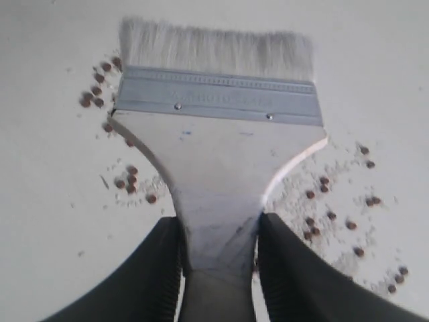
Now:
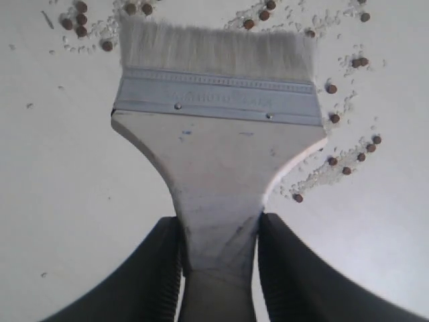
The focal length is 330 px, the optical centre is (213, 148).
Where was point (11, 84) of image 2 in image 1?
[68, 238]
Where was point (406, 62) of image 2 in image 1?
[417, 199]
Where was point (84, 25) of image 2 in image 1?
[135, 184]
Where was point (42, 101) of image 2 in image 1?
[94, 252]
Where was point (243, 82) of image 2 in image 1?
moved
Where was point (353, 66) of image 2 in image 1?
[369, 205]
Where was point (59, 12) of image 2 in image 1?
[116, 175]
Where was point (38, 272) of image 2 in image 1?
out of view
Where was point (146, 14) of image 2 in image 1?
hidden
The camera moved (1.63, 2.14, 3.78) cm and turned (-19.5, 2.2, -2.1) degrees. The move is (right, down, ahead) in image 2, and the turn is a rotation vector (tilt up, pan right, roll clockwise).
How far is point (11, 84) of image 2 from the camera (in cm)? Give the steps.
In image 1: (68, 238)
Lens distortion: small
With the camera's turn undone = (68, 238) rotated by (19.5, -2.2, 2.1) degrees = (56, 119)
Shift in x = 56 − 11 = 45 px
Pixels from centre = 56 − 213 = -157 px
Depth = (focal length × move right − pixels from centre × move ahead) ÷ shift = (330 × 1.63 − (-157) × 3.78) ÷ 45 = (537.9 − (-593.46)) ÷ 45 = 1131.36 ÷ 45 = 25.1 cm
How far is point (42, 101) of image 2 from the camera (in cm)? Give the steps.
In image 1: (94, 252)
Lens distortion: small
With the camera's turn undone = (94, 252) rotated by (19.5, -2.2, 2.1) degrees = (83, 133)
Shift in x = 83 − 42 = 41 px
Pixels from centre = 83 − 213 = -130 px
Depth = (focal length × move right − pixels from centre × move ahead) ÷ shift = (330 × 1.63 − (-130) × 3.78) ÷ 41 = (537.9 − (-491.4)) ÷ 41 = 1029.3 ÷ 41 = 25.1 cm
